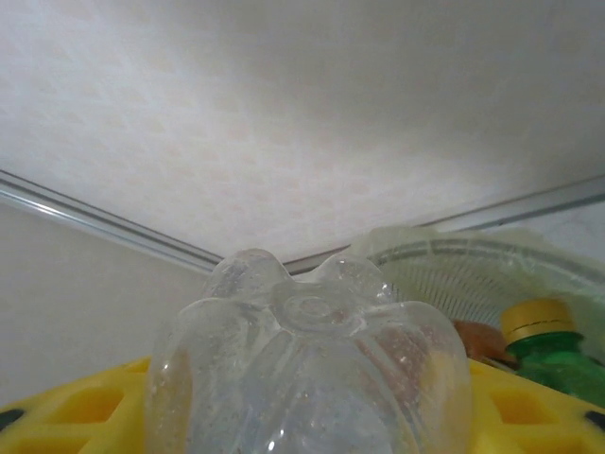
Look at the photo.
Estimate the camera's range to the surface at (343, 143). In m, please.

0.410

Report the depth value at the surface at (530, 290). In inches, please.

6.8

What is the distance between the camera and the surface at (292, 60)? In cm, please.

31.6

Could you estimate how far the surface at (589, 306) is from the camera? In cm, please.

14.4

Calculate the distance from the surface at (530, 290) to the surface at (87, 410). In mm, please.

179

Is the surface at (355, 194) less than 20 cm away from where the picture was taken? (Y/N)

N

